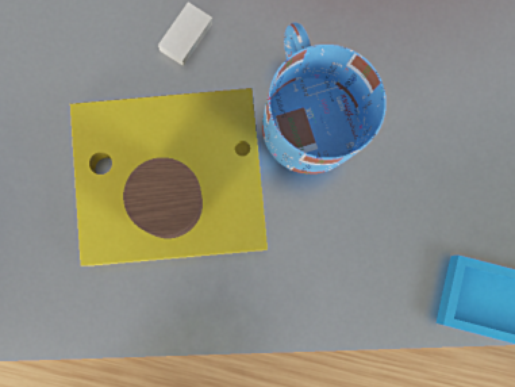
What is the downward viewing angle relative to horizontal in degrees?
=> 82
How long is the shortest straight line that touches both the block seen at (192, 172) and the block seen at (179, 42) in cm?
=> 3
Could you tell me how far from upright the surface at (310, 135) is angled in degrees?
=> 90
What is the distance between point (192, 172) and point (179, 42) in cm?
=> 13
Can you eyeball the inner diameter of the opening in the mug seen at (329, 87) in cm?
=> 8
